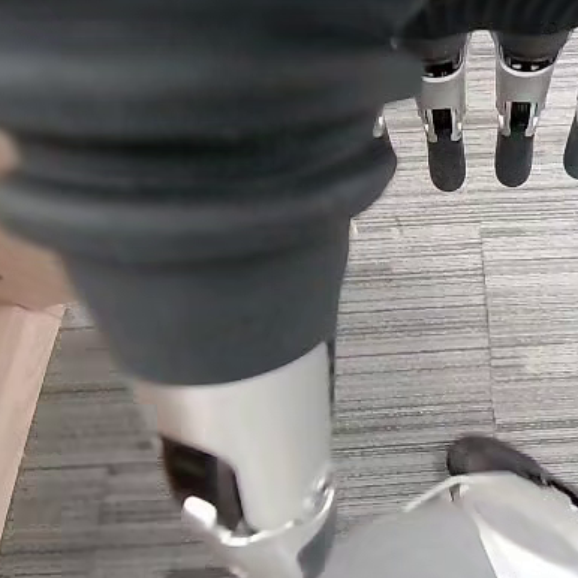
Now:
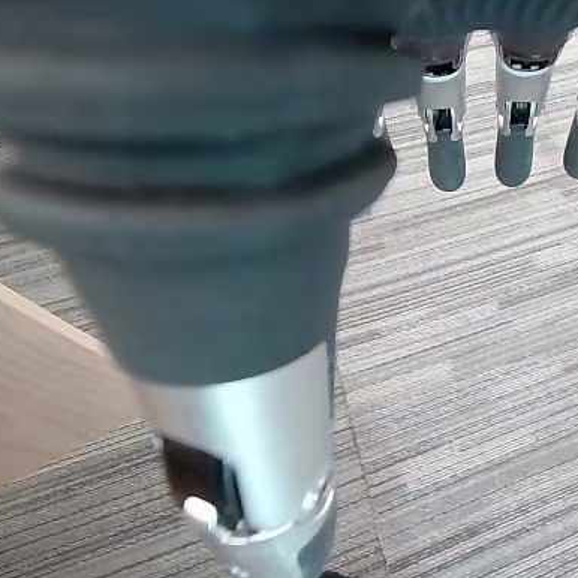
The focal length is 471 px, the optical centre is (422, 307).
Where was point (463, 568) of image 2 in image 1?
[561, 449]
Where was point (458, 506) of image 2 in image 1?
[567, 398]
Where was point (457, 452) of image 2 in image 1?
[575, 354]
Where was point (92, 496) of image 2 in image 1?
hidden
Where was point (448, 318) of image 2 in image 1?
out of view
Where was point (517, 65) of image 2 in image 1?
on the gripper
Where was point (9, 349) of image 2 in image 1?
hidden
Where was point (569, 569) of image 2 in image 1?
out of view
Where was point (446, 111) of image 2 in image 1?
on the gripper
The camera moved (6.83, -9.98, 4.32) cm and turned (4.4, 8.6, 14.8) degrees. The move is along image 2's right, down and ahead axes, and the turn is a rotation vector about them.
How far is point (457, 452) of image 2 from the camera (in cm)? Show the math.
Match in image 1: (575, 354)
Lens distortion: small
With the camera's turn undone = (575, 354) rotated by (-4.4, -8.6, -14.8) degrees = (513, 357)
Disparity in y = 357 - 452 = -95 px
Pixels from centre = 357 - 307 = 50 px
Depth = (focal length * move down - pixels from centre * move ahead) / disparity = (471 * (-9.98) - 50 * 4.32) / (-95) = (-4700.58 - 216) / (-95) = -4916.58 / (-95) = 51.8 cm
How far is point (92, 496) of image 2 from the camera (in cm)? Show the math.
Match in image 1: hidden, so can't triangulate
Estimated depth ~ 48.8 cm
